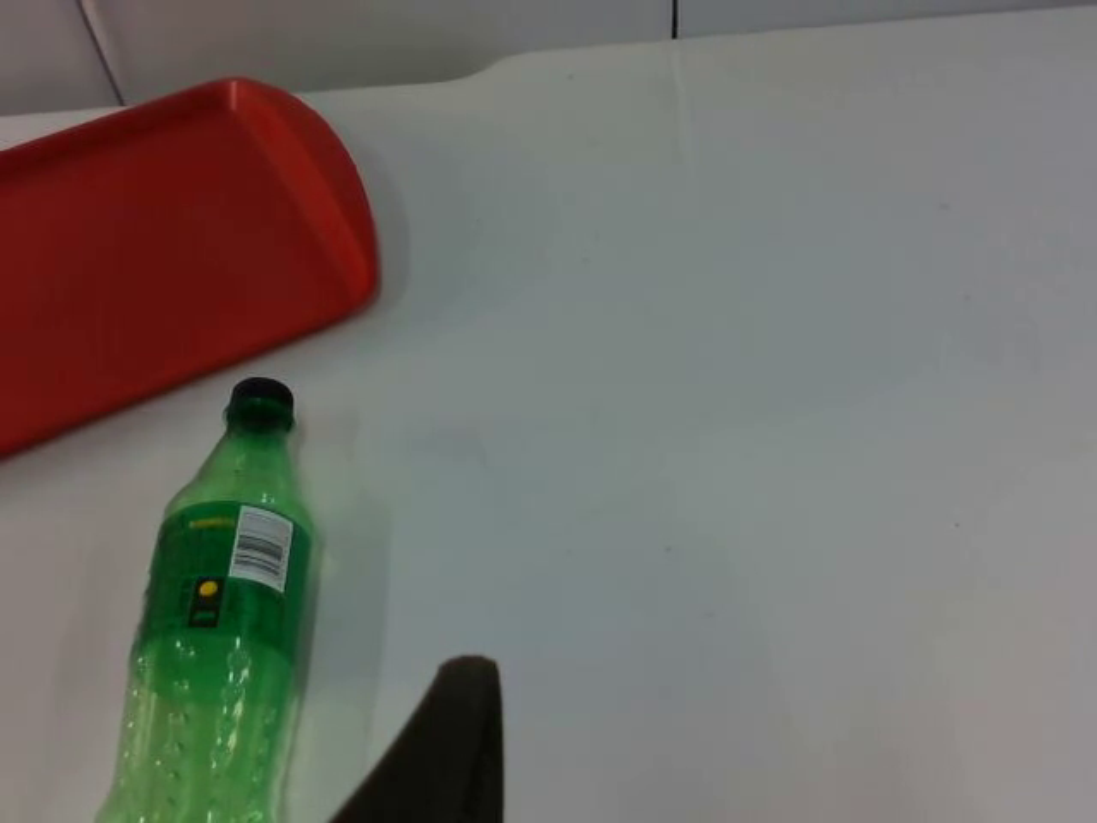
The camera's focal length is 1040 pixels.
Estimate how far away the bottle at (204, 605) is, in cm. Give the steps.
Actual size ≈ 5.8 cm
Edge pixels: (147, 593), (300, 625)
Size in the image = √((300 - 147)² + (625 - 593)²) = 156 px
Distance from the camera = focal length × actual size / size in the image = 1040 × 5.8 / 156 = 38.7 cm
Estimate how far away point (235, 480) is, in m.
0.44
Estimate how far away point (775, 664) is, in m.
0.42
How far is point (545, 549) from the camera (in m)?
0.47
